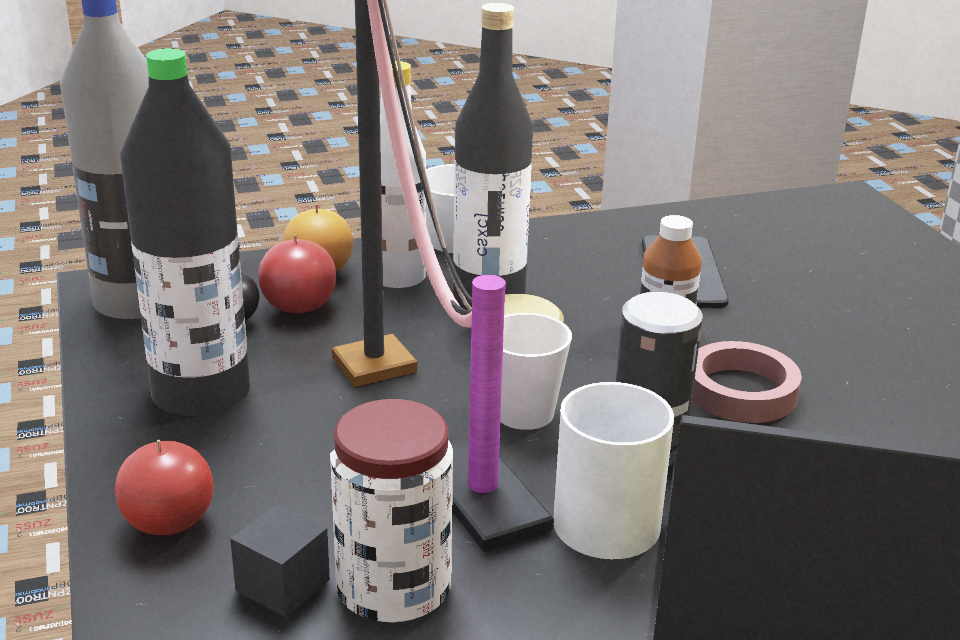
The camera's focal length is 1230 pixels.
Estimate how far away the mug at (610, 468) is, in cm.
92.9
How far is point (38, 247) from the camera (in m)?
3.080
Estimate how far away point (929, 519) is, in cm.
71.4
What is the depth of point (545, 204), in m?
3.381
